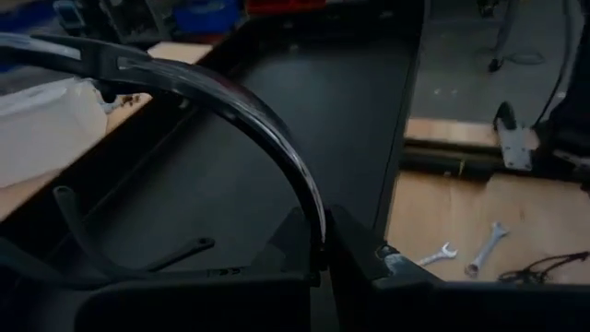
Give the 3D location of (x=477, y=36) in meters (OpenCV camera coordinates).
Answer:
(1.733, -1.266, 2.823)

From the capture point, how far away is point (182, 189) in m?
0.237

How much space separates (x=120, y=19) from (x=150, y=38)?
0.394 meters

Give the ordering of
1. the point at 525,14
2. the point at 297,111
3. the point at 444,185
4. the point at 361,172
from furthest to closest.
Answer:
the point at 525,14 > the point at 444,185 > the point at 297,111 > the point at 361,172

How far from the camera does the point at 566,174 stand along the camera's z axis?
2.076 feet

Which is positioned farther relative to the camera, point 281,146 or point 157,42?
point 157,42

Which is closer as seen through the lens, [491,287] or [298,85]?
[491,287]

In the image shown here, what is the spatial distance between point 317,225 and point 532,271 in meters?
0.610

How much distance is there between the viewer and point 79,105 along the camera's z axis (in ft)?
2.927

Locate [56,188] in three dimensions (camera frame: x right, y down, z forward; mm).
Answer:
(-168, 14, 206)

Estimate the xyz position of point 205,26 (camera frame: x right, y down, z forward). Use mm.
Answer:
(-942, -1461, 3040)

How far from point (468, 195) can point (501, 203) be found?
0.062 m

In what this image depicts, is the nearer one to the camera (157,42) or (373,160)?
(373,160)

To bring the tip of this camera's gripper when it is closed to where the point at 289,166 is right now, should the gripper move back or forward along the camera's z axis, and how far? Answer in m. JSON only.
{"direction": "back", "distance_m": 0.023}

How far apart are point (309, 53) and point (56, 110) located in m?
0.811

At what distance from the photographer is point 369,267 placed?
64 mm

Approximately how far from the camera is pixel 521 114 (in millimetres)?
1963

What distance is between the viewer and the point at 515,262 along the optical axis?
1.745 ft

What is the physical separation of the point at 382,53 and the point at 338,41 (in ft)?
0.247

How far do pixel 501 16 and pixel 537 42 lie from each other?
417mm

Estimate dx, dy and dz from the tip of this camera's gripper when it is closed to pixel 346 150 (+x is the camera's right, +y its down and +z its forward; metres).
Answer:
(0.026, -0.032, 0.111)

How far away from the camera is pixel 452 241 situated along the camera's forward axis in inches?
22.75

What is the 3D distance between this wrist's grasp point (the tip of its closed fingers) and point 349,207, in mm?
76

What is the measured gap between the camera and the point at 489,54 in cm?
256.0

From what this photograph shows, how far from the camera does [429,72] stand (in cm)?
249.6

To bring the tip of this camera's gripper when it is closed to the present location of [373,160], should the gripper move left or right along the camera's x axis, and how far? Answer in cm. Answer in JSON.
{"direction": "right", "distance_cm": 4.3}

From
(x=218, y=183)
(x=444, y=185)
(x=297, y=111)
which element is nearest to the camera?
(x=218, y=183)
